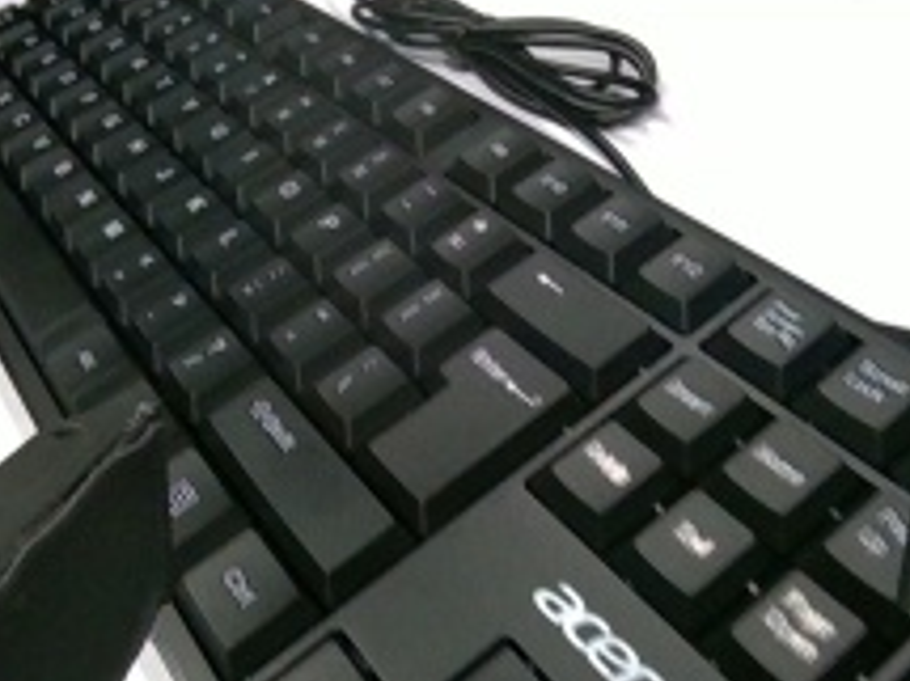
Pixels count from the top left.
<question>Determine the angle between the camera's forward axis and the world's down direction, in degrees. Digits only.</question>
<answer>45</answer>
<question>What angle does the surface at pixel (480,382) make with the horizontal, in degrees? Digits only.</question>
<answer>2</answer>
